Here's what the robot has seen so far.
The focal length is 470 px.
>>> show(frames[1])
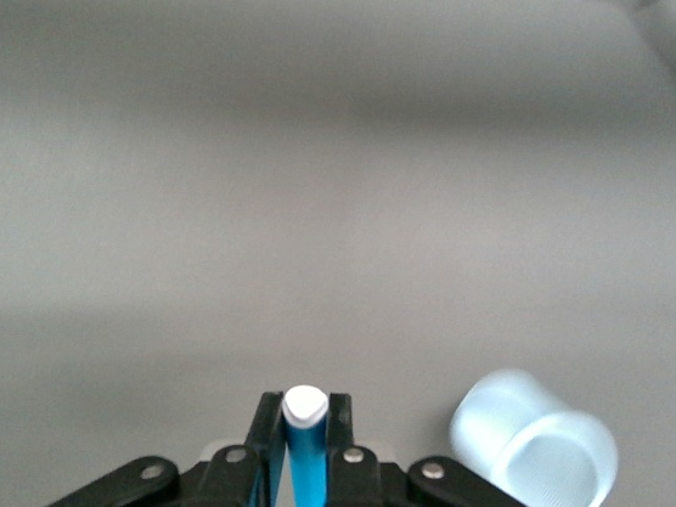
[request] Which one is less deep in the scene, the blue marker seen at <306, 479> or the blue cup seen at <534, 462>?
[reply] the blue marker
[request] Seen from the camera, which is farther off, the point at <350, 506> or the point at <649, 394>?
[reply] the point at <649, 394>
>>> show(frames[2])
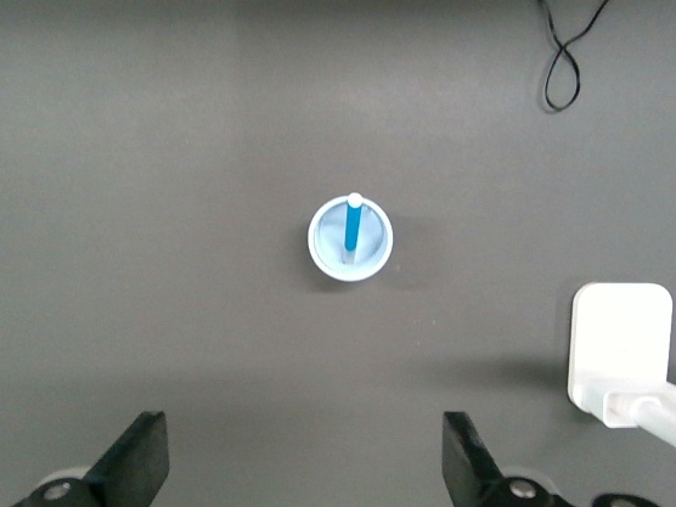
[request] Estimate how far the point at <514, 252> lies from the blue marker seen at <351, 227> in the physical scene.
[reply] 0.235 m
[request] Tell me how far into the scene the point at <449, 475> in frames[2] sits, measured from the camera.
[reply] 0.140 m
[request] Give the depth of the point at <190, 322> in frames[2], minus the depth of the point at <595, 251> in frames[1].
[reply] 0.174 m
